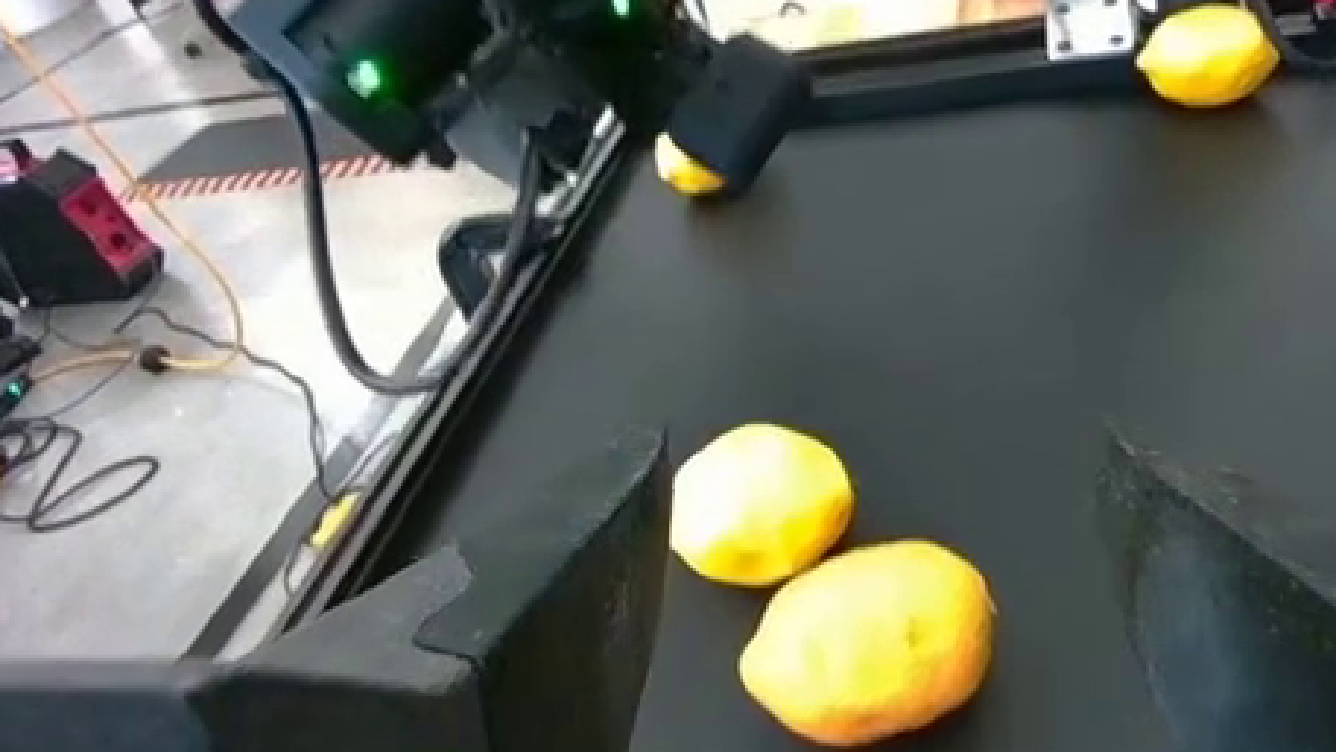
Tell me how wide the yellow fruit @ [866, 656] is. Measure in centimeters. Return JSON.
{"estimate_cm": 5.2}
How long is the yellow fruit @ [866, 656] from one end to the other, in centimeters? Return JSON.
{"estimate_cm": 7.9}
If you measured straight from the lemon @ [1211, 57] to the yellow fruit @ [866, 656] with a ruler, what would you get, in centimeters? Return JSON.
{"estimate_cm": 38.8}
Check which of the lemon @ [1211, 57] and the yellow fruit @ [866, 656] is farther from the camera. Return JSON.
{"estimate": "lemon"}
